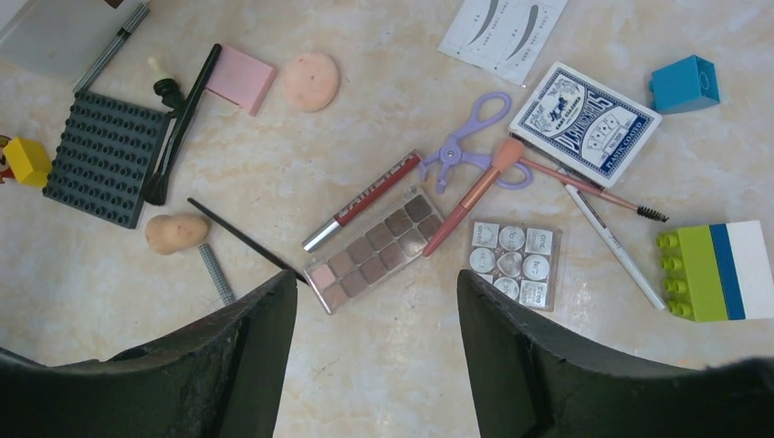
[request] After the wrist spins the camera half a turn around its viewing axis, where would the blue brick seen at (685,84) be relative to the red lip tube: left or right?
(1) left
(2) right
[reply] (1) left
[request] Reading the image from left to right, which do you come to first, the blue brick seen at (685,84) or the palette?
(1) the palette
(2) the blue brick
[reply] (1) the palette
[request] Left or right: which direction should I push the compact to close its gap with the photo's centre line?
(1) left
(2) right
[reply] (2) right
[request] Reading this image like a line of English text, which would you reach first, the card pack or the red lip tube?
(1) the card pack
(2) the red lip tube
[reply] (2) the red lip tube
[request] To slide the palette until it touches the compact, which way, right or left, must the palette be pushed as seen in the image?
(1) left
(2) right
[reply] (1) left
